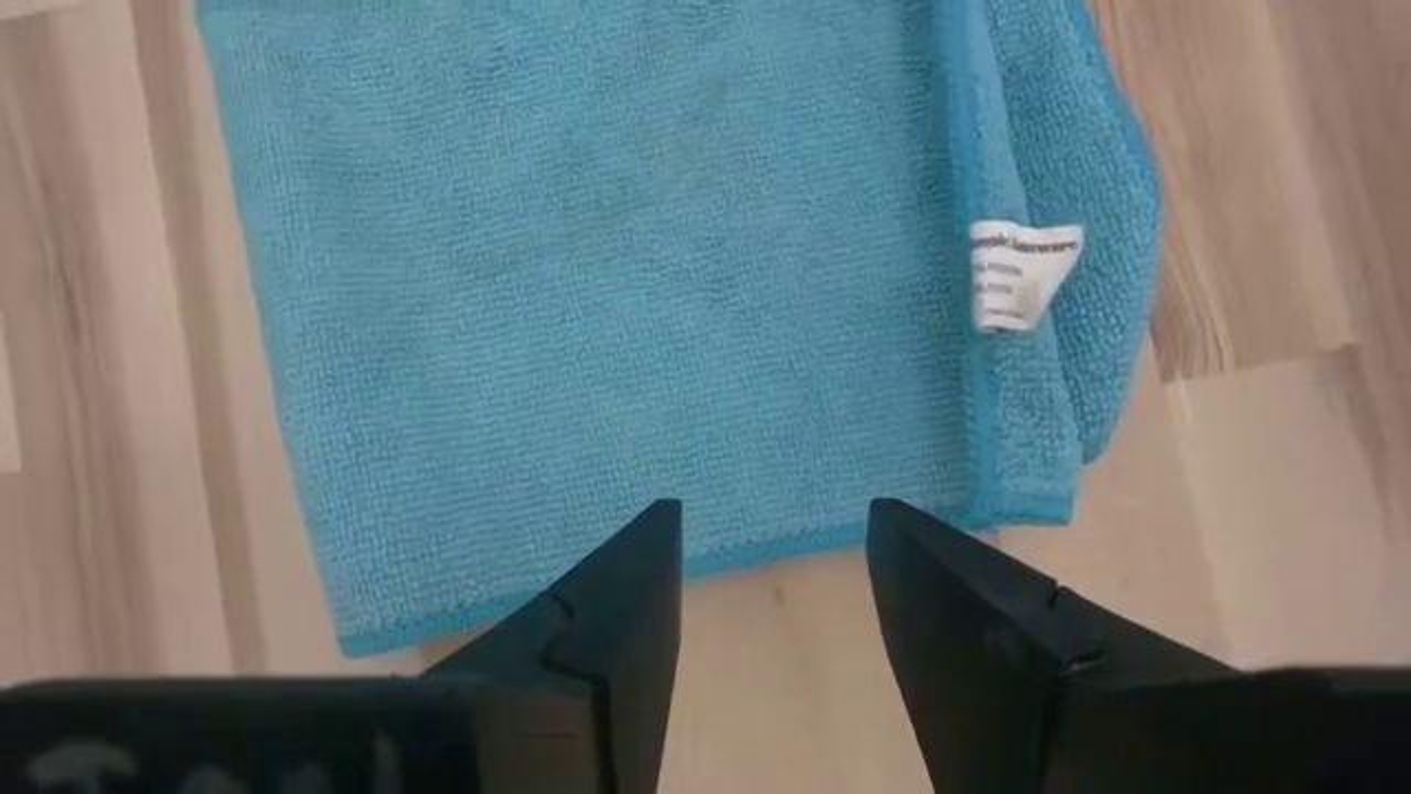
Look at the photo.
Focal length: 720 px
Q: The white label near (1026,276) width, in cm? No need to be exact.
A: 2 cm
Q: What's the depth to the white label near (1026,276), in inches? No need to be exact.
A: 6 in
